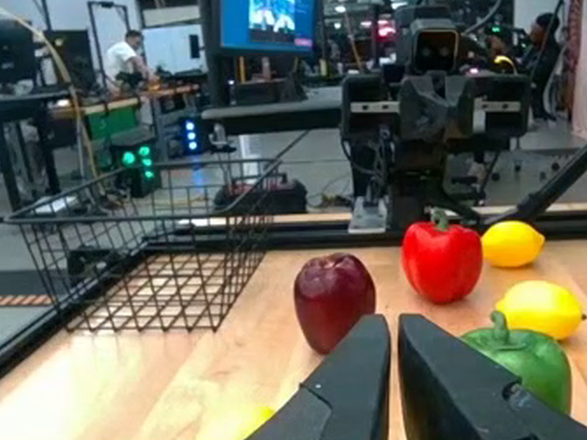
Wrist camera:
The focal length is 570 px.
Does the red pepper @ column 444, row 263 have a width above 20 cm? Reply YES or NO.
NO
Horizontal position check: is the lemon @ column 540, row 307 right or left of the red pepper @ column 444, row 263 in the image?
right
